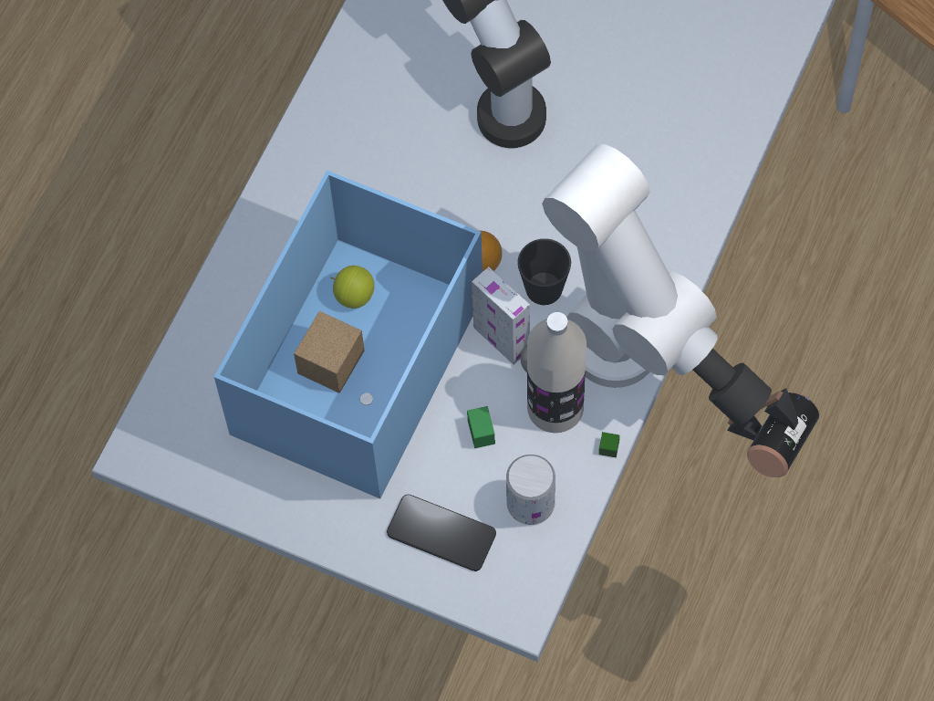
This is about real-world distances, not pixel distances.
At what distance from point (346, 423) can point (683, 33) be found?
88.9 cm

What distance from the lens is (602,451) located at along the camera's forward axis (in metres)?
4.005

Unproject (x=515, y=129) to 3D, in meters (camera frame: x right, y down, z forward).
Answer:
(0.079, -0.358, 4.225)

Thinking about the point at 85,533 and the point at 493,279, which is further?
the point at 85,533

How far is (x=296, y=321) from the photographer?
412.5 centimetres

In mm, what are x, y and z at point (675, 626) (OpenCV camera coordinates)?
(377, 499, 4713)

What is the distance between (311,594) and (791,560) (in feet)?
2.880

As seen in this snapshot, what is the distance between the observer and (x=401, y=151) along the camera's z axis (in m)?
4.253

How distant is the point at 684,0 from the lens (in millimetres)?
4361

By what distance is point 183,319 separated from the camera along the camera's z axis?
4.134 metres

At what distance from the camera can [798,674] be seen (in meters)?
4.670

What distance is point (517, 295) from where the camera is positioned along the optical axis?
3.953 m

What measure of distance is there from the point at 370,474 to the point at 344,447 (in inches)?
2.98

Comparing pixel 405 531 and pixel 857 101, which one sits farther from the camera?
pixel 857 101

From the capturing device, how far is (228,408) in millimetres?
3943

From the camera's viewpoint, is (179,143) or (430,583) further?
(179,143)

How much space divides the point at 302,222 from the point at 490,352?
377 mm
